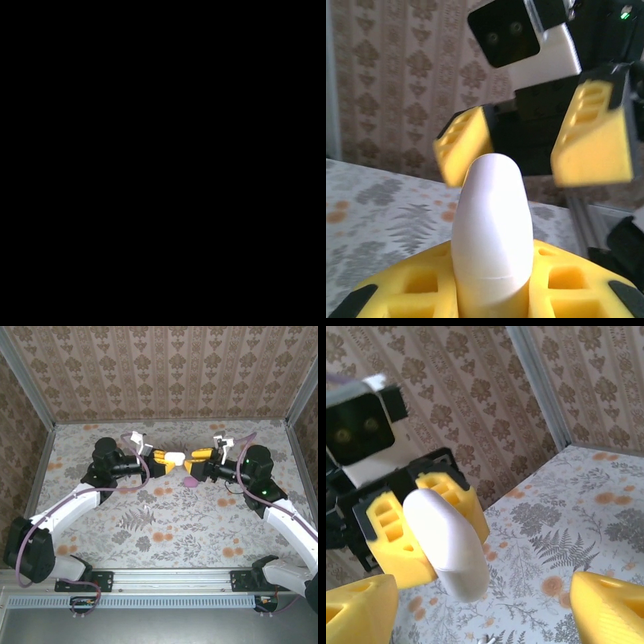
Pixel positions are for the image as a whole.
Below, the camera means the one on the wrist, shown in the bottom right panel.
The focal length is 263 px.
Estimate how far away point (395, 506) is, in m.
0.156
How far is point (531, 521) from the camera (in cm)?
63.9
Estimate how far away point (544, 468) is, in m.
0.812
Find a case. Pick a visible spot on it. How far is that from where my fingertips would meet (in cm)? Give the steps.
Where the fingertips would meet: pixel (483, 585), depth ≈ 9.3 cm
Case: pixel (448, 546), depth ≈ 10.6 cm
Forward = object depth - fingertip depth = 10.6 - 9.3 = 1.3 cm
Right of the fingertips ≈ -1.4 cm
Down from the fingertips ≈ -1.1 cm
Straight-line distance = √(forward² + right² + down²) = √(1.3² + (-1.4)² + (-1.1)²) = 2.2 cm
